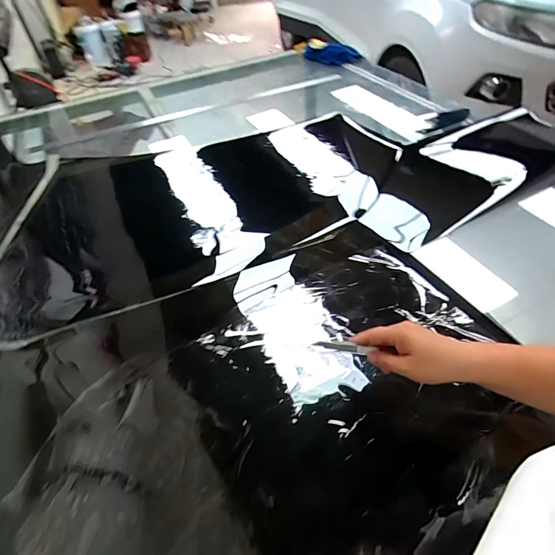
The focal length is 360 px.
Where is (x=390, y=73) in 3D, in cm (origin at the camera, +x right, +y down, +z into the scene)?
(41.1, -74.2, 130.8)

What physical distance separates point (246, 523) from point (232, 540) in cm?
2.3

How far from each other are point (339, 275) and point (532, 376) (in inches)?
12.48

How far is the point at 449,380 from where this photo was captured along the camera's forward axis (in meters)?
0.39

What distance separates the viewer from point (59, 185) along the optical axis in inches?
37.41

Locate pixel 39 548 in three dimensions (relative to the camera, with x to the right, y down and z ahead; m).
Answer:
(-0.257, 0.293, 0.388)

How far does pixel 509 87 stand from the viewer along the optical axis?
154.6 cm

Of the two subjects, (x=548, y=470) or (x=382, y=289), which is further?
(x=382, y=289)

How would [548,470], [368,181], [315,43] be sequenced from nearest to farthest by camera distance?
[548,470] < [315,43] < [368,181]

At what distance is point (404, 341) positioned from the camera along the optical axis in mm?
413

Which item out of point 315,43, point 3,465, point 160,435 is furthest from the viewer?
point 315,43

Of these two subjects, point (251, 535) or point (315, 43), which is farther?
point (315, 43)

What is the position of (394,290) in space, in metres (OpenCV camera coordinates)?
(0.197, 0.022, 0.606)

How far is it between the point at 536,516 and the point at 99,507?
0.43 m

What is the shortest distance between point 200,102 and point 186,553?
1503 millimetres

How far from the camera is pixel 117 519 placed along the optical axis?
40.7 cm

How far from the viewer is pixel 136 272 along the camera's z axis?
112.1 cm

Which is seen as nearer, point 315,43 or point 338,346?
point 338,346

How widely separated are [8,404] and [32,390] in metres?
0.05

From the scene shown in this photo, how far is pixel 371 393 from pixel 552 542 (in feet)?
1.08

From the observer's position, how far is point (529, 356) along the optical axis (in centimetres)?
37.9

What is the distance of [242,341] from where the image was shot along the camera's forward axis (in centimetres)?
56.9

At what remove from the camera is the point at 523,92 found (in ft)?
4.98
